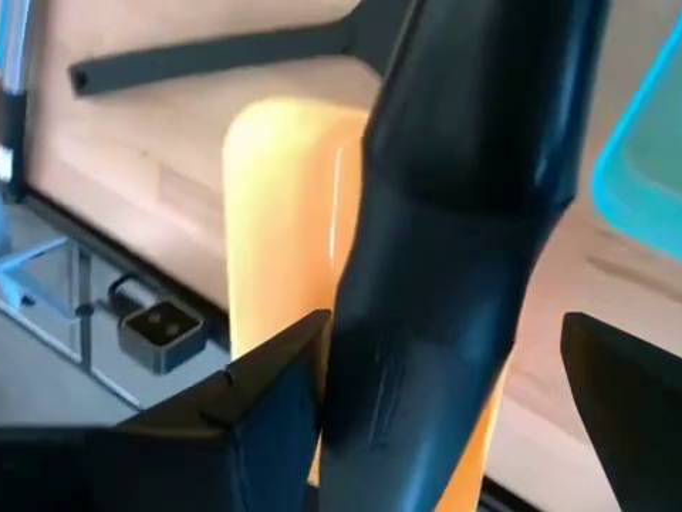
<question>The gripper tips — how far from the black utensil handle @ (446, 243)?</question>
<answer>3.7 cm</answer>
